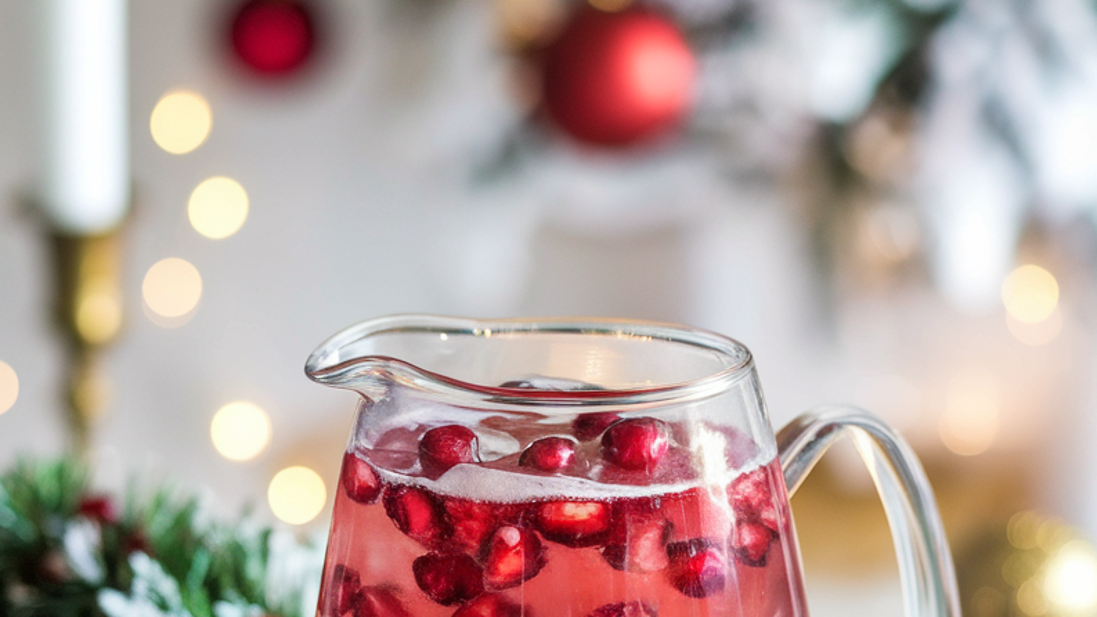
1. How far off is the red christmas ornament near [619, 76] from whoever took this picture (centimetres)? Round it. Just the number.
114
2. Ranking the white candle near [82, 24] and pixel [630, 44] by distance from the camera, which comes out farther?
pixel [630, 44]
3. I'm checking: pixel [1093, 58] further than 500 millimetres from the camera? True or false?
true
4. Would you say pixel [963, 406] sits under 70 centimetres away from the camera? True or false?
false
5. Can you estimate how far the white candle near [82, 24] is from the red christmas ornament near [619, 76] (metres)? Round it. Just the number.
0.35
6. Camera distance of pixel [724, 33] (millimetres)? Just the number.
1267
